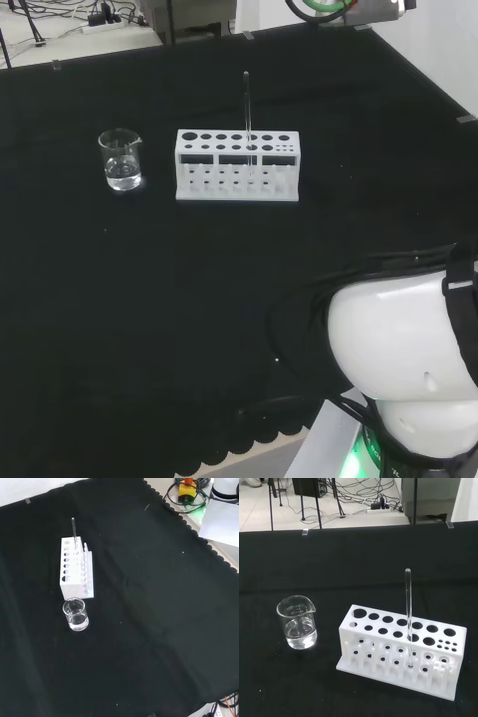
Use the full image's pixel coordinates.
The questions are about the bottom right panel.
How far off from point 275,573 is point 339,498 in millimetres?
2444

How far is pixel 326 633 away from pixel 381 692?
0.636 feet

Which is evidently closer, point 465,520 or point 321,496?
point 465,520

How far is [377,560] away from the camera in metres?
0.900

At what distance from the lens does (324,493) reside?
3222 mm

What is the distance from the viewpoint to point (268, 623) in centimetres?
72.1

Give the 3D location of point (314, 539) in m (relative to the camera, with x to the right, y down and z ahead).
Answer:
(-0.147, -0.192, 1.015)

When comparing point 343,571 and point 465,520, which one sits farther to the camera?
point 465,520

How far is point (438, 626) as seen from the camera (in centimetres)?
56.0

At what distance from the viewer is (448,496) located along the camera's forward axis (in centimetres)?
237.3

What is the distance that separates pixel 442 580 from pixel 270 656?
471mm

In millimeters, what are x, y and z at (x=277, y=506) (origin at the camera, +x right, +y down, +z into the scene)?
(-783, -884, 3014)

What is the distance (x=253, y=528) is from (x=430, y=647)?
8.110 feet

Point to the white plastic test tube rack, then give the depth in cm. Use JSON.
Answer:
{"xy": [402, 650], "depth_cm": 54.4}

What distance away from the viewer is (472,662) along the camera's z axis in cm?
60.0

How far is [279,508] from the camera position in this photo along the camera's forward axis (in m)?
2.973

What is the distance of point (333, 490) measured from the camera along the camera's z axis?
3070 millimetres

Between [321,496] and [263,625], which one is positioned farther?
[321,496]
